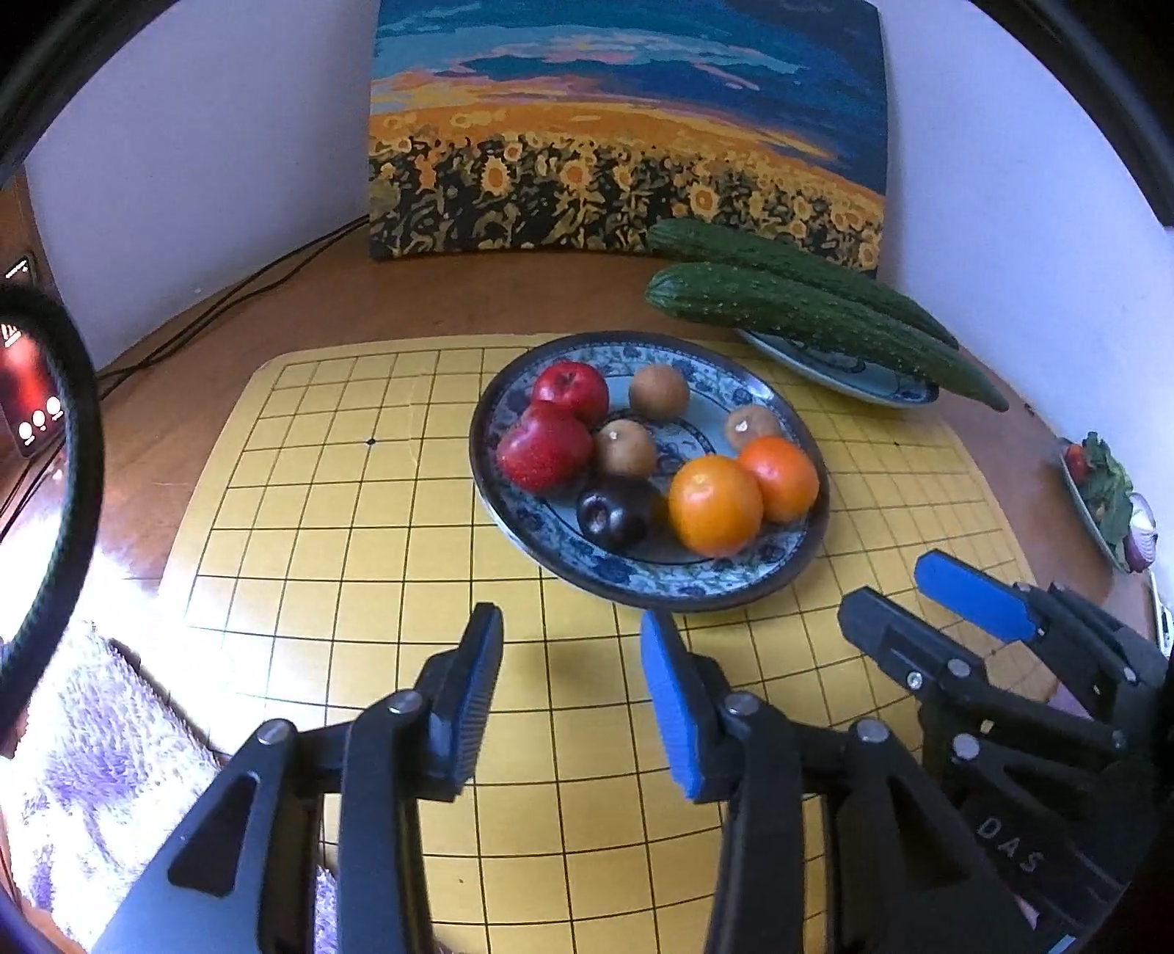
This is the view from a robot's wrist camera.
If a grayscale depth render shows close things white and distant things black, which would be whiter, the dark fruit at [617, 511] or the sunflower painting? the dark fruit
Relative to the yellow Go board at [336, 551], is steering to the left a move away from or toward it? toward
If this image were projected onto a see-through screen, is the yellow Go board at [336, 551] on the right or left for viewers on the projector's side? left
